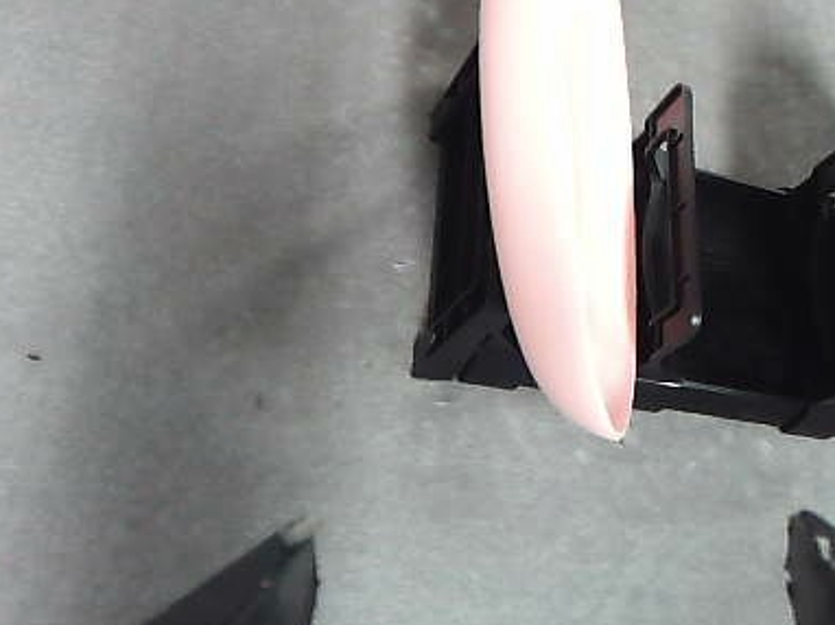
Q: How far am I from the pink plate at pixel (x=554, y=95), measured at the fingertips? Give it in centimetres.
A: 15.7 centimetres
